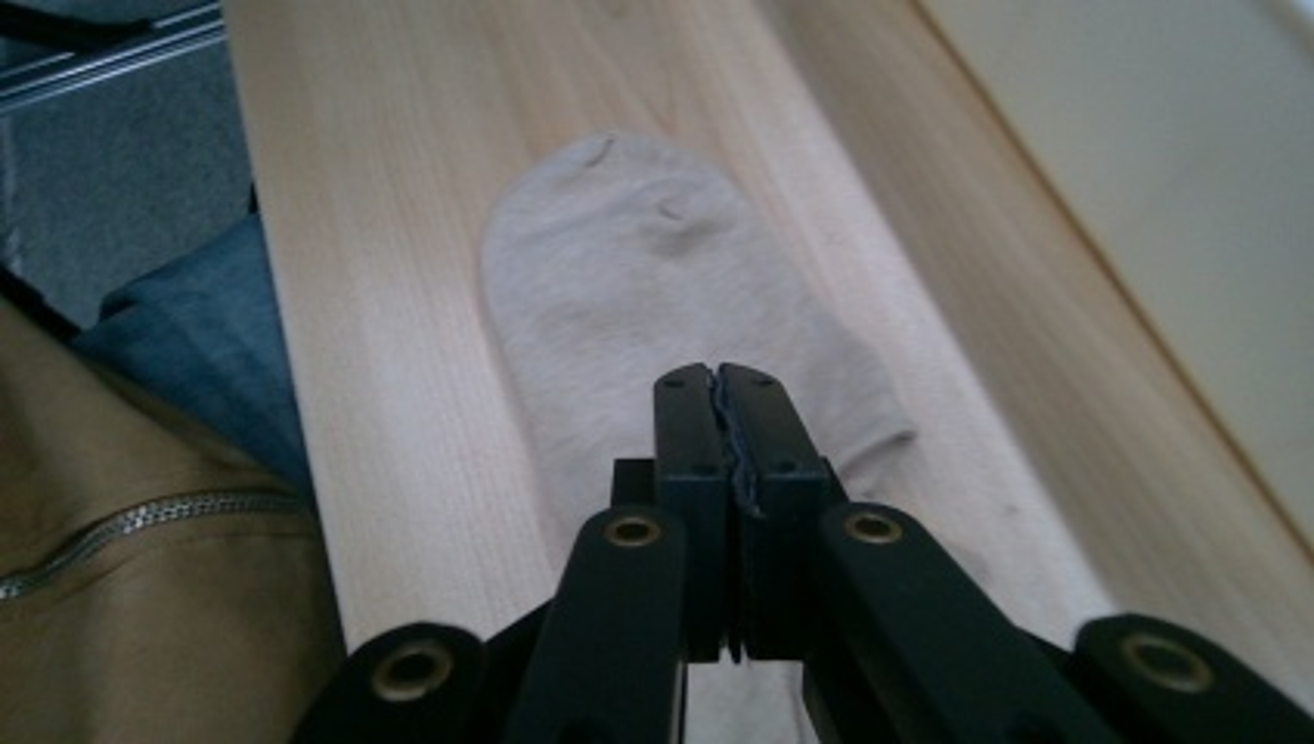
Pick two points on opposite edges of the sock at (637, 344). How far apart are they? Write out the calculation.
Actual span ≈ 8.3 cm
Opposite edges: (513, 381), (810, 293)
Apparent span = √((810 − 513)² + (381 − 293)²) = 310 px
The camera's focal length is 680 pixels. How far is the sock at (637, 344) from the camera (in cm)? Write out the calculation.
Distance = focal length × actual span ÷ apparent span = 680 × 8.3 ÷ 310 = 18.2 cm
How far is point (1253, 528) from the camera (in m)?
0.154
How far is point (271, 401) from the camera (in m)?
0.277
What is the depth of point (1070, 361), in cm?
17.1
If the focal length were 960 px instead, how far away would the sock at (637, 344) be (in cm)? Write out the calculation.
Distance = focal length × actual span ÷ apparent span = 960 × 8.3 ÷ 310 = 25.7 cm
